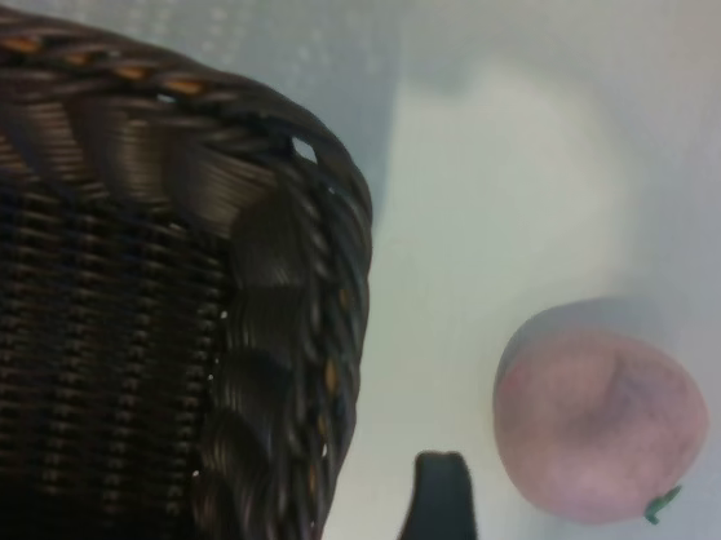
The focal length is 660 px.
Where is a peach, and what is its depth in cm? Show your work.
Location: (600, 411)
Endpoints: (545, 509), (642, 343)
Size in pixels = √((642 - 545)² + (509 - 343)²) = 192 px
Actual size ≈ 6.8 cm
Depth = focal length × actual size / size in pixels = 660 × 6.8 / 192 = 23.4 cm
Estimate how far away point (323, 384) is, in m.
0.16
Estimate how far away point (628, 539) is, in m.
0.26
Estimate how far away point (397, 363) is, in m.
0.25
